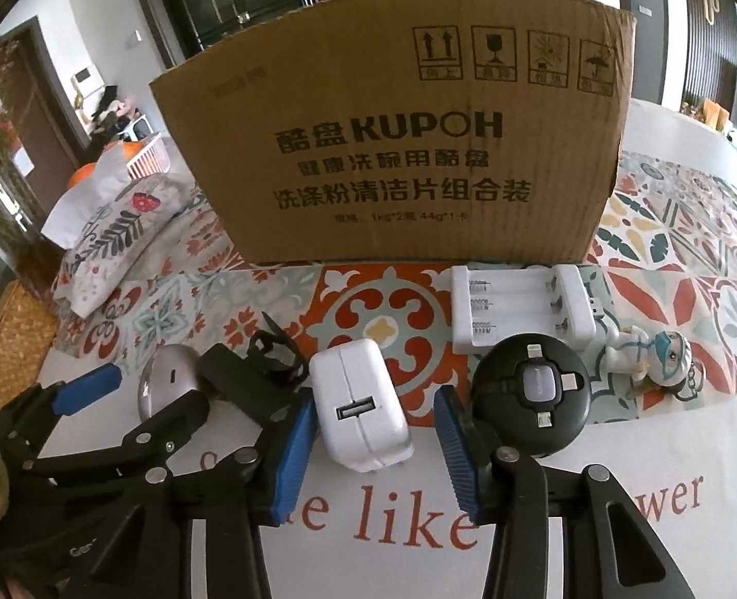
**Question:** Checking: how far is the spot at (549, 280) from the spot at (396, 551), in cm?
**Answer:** The distance is about 15.6 cm.

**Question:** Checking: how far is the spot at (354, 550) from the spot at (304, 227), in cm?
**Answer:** The distance is about 17.1 cm.

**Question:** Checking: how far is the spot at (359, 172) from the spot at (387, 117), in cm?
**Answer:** The distance is about 3.3 cm.

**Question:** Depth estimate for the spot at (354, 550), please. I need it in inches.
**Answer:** It's 4.1 in away.

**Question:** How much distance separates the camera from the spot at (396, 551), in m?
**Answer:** Around 0.101 m.

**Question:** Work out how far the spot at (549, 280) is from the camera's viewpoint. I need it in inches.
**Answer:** Somewhere near 6.1 in.

